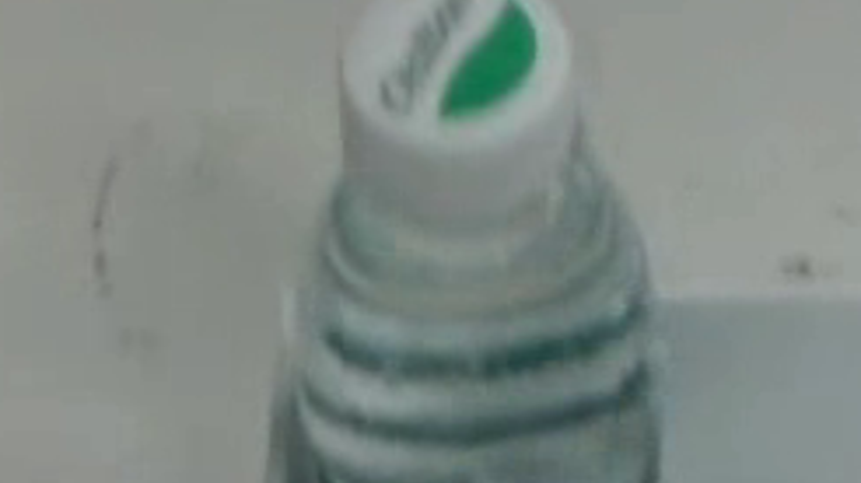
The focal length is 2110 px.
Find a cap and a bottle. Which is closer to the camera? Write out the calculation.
Cap: pixel (460, 110), depth ~ 27.9 cm
Bottle: pixel (474, 397), depth ~ 32.1 cm
Compare the depths: 27.9 < 32.1
Closer to the camera: cap
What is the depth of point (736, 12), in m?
0.53
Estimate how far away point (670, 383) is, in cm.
41.4
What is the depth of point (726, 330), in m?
0.40
